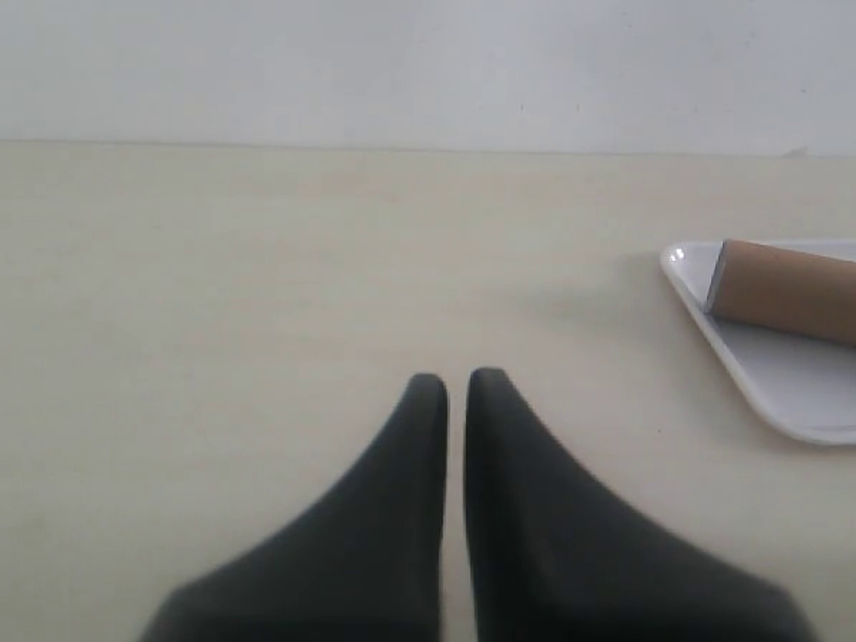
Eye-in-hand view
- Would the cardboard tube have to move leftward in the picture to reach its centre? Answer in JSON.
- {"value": "yes"}
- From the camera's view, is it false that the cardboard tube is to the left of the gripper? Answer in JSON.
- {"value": "yes"}
